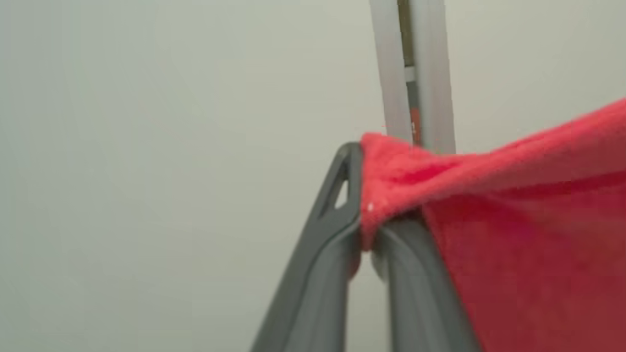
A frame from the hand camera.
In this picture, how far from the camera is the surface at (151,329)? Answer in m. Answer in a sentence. The depth at the surface at (151,329) is 0.461 m.
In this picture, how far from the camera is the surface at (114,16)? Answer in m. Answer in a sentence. The depth at the surface at (114,16) is 0.378 m.
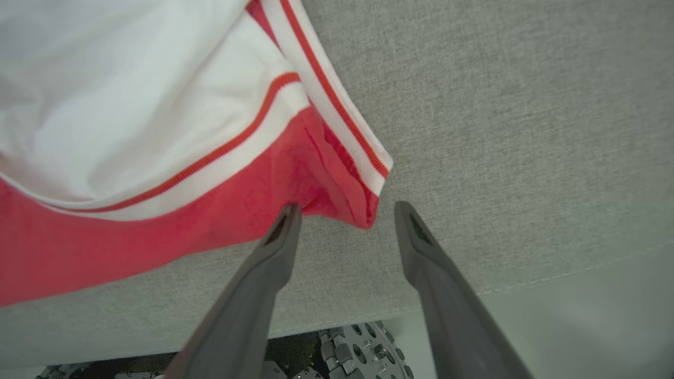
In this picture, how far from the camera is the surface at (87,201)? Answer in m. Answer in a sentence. The depth at the surface at (87,201) is 0.117 m.
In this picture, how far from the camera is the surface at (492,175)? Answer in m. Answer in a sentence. The depth at the surface at (492,175) is 0.117 m.
